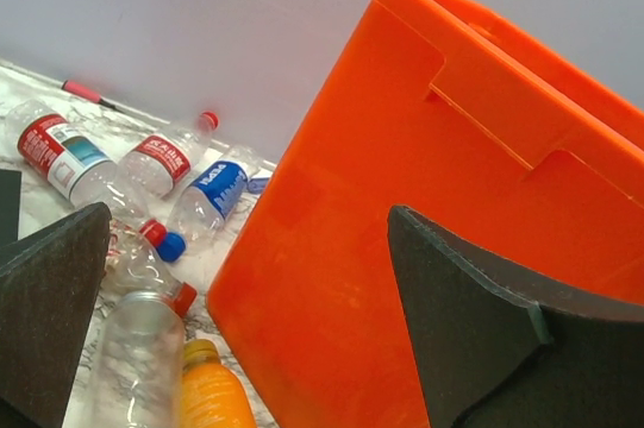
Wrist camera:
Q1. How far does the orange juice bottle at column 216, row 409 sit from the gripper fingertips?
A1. 28.3 centimeters

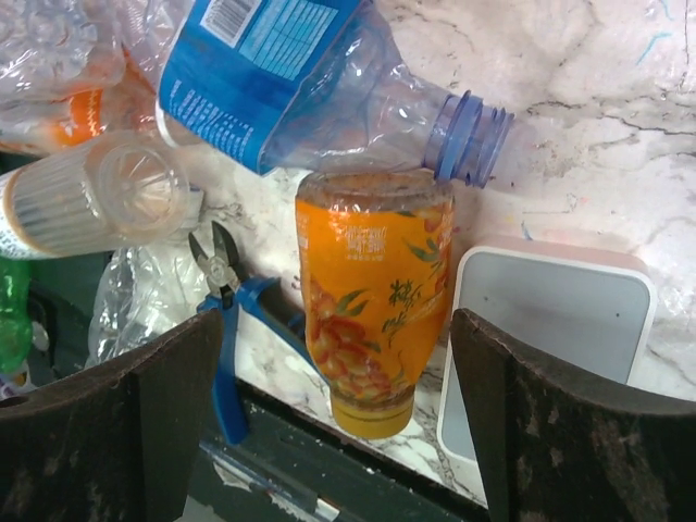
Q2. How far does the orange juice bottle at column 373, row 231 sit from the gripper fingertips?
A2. 3.4 centimeters

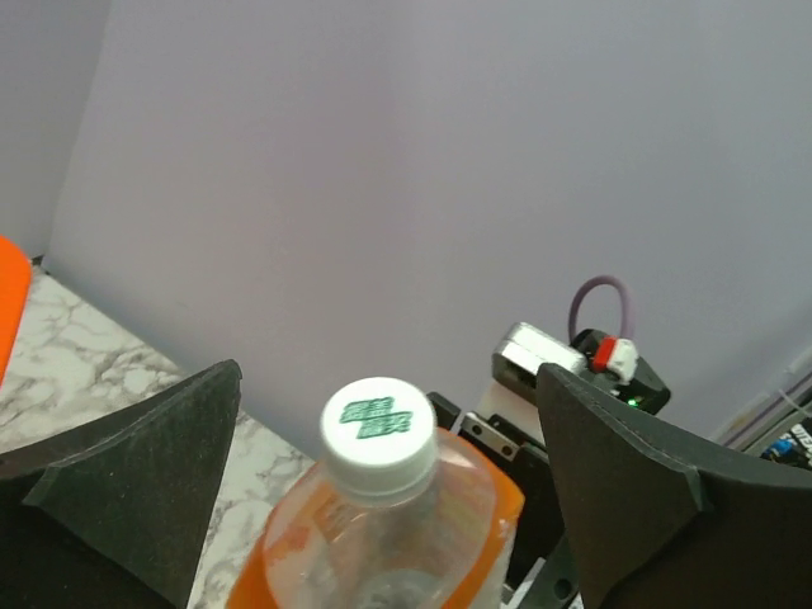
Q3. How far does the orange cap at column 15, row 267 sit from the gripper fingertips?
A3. 28.0 centimeters

